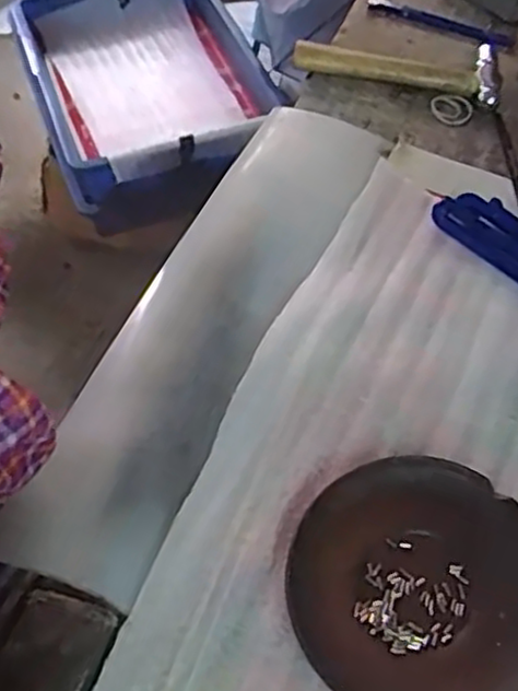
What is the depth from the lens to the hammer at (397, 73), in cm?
56.5
